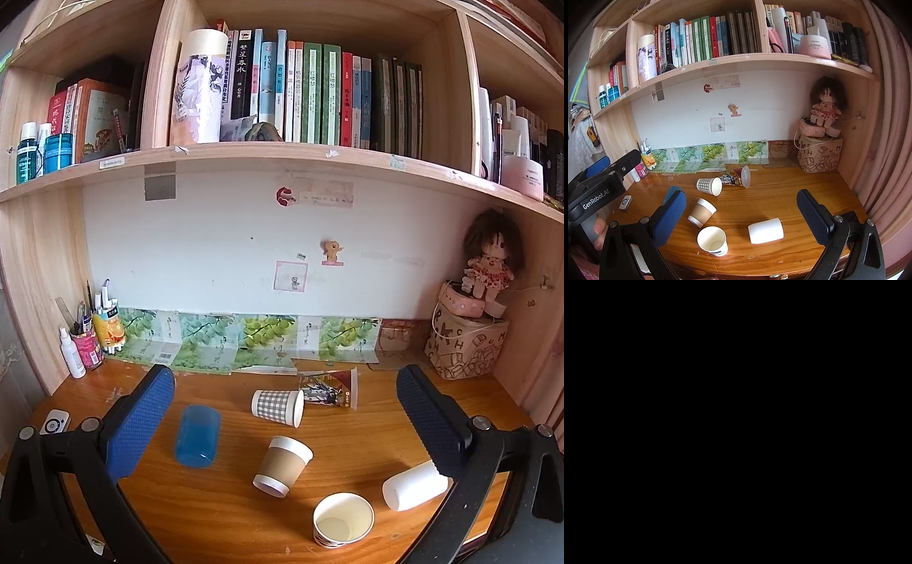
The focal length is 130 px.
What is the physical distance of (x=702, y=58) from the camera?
337 mm

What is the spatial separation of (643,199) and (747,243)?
518 millimetres

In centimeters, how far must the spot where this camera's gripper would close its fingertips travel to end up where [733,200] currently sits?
37.2

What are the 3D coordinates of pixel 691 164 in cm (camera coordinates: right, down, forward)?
(-28.3, 6.8, 70.5)

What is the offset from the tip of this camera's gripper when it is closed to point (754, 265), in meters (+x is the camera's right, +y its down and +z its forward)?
(0.032, 0.260, 0.125)

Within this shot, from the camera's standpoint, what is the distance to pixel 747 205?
0.444 meters

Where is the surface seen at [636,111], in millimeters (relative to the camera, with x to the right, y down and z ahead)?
(-635, -245, 581)

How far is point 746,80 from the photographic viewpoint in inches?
19.87

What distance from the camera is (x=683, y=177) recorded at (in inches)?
24.05

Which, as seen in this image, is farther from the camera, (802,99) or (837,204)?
(802,99)

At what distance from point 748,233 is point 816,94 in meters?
0.587

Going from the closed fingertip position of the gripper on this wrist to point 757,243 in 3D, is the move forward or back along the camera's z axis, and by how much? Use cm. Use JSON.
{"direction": "forward", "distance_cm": 16.3}

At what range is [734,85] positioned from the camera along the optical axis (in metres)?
0.519

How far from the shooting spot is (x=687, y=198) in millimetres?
492

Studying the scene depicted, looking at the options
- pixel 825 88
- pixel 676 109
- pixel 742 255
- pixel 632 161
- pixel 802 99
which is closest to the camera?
pixel 632 161

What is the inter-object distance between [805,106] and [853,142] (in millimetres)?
273

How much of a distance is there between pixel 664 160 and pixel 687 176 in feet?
0.881

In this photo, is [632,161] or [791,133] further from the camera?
[791,133]

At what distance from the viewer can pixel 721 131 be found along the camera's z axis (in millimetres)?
632

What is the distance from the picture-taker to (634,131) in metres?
0.605

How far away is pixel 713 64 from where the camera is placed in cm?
23.4

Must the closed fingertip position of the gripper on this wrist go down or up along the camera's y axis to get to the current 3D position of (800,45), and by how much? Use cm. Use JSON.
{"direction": "up", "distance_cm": 29.0}

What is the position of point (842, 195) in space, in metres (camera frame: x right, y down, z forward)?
(0.402, 0.170, 0.402)

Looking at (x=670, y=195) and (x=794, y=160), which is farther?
(x=794, y=160)

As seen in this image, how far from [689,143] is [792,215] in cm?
59.3

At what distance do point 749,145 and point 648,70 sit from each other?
0.545 meters

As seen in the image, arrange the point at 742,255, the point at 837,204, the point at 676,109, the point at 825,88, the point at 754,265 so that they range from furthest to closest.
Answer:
the point at 676,109 > the point at 825,88 > the point at 837,204 > the point at 742,255 > the point at 754,265
